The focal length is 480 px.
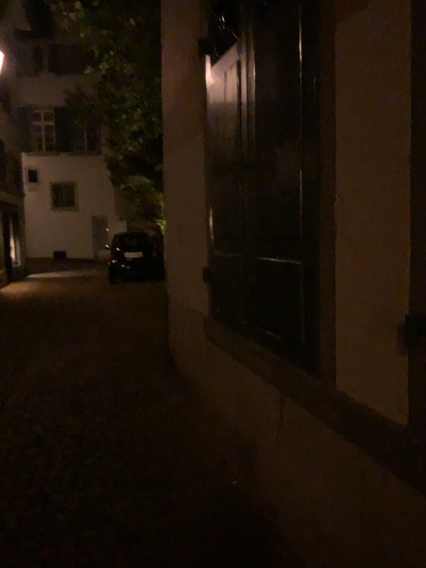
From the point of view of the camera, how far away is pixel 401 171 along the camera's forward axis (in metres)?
1.40

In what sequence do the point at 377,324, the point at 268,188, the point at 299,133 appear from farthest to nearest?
the point at 268,188 → the point at 299,133 → the point at 377,324

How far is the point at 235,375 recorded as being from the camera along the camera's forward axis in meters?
2.87

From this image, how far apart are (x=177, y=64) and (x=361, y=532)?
125 inches

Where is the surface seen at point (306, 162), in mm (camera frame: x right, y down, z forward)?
(384, -472, 1938)

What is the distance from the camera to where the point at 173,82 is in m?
3.57

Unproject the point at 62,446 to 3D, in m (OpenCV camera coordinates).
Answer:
(-1.05, 1.18, 3.33)

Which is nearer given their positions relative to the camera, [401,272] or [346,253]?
[401,272]

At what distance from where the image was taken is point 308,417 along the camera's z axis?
6.63 feet

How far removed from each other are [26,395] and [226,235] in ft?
8.76

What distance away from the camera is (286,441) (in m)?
2.22

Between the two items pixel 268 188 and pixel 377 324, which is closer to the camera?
pixel 377 324

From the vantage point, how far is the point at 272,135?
86.3 inches

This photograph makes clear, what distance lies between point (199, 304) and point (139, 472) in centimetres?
127

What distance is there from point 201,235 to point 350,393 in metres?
2.15

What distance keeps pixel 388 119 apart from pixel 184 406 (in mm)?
3024

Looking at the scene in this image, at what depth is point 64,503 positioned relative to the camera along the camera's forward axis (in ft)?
8.67

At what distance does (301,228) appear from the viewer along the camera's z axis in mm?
2008

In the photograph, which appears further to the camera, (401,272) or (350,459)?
(350,459)

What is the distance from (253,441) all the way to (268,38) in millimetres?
2051

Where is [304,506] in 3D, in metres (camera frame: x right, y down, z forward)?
(0.40, 1.00, 2.08)

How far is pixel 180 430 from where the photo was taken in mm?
3496

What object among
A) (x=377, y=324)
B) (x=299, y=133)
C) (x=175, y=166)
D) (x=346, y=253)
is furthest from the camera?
(x=175, y=166)
